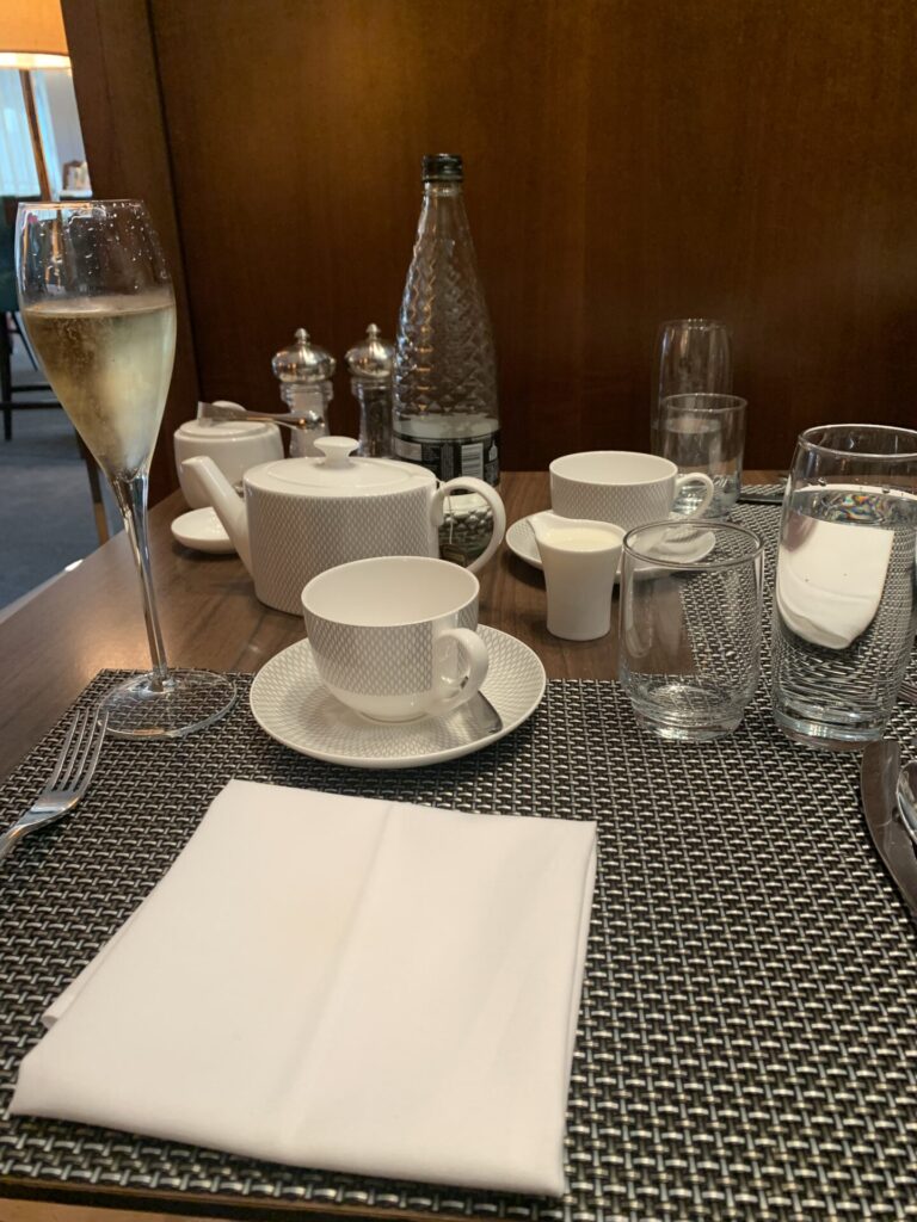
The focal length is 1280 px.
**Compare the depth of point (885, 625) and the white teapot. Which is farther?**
The white teapot.

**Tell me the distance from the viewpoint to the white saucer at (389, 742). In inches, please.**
23.5 inches.

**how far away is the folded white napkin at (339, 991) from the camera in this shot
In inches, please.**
17.6 inches.

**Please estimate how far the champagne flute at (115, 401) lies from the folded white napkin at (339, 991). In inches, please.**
12.5 inches.

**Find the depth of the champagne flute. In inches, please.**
24.5 inches.

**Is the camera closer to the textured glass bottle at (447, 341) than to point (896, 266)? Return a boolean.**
True

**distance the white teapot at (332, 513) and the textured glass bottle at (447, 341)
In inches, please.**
10.7 inches.

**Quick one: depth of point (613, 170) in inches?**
49.3 inches.

